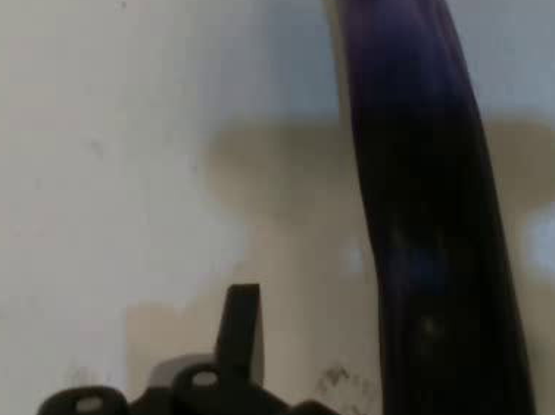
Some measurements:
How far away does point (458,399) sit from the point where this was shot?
Roughly 18.4 centimetres
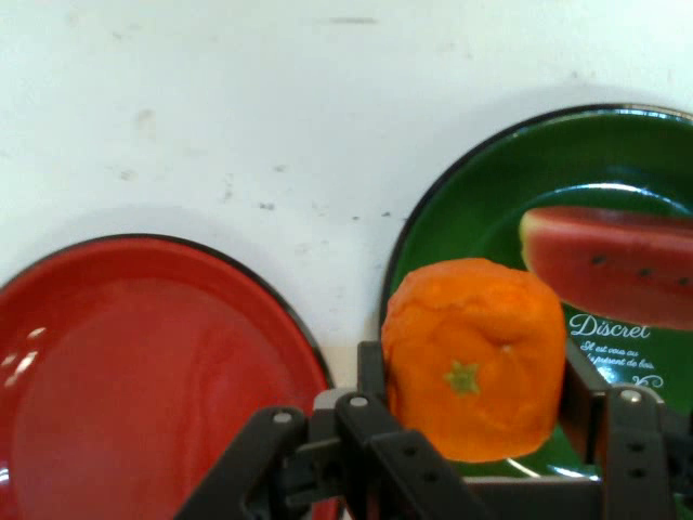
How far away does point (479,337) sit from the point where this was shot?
Roughly 16.0 centimetres
